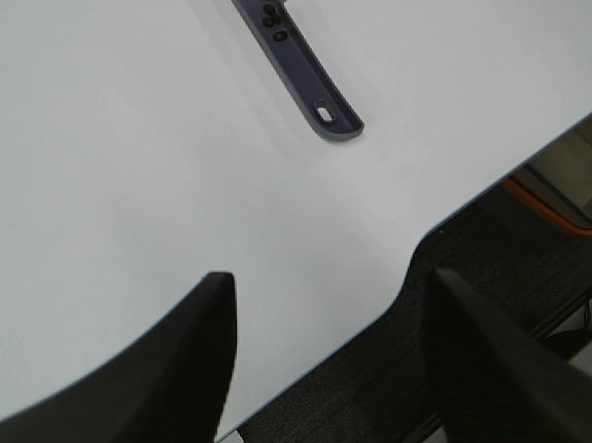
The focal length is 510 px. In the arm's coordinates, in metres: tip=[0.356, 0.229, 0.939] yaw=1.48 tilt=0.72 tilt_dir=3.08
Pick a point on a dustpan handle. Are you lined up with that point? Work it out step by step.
Dustpan handle: pixel (324, 115)
Spot straight below the gripper: (327, 341)
Offset right in the picture ≈ -0.004 m
Offset up in the picture ≈ 0.161 m
Picture right, in the arm's axes = (cos(yaw), sin(yaw)) = (cos(1.48), sin(1.48)) = (0.091, 0.996)
Picture up, in the arm's axes = (-sin(yaw), cos(yaw)) = (-0.996, 0.091)
Move = offset right · picture right + offset up · picture up = -0.004 · (0.091, 0.996) + 0.161 · (-0.996, 0.091) = (-0.161, 0.011) m
New position = tip + move = (0.356, 0.229) + (-0.161, 0.011) = (0.195, 0.240) m
Length of the move = √((-0.161)² + 0.011²) = 0.161 m
Lined up (within 0.02 m)? 0.161 ≥ 0.02, so no
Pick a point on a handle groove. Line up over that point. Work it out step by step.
Handle groove: pixel (273, 20)
Spot straight below the gripper: (327, 341)
Offset right in the picture ≈ -0.046 m
Offset up in the picture ≈ 0.248 m
Picture right, in the arm's axes = (cos(yaw), sin(yaw)) = (cos(1.48), sin(1.48)) = (0.091, 0.996)
Picture up, in the arm's axes = (-sin(yaw), cos(yaw)) = (-0.996, 0.091)
Move = offset right · picture right + offset up · picture up = -0.046 · (0.091, 0.996) + 0.248 · (-0.996, 0.091) = (-0.251, -0.023) m
New position = tip + move = (0.356, 0.229) + (-0.251, -0.023) = (0.105, 0.206) m
Length of the move = √((-0.251)² + (-0.023)²) = 0.252 m
Lined up before the move (within 0.02 m)? 0.252 ≥ 0.02, so no
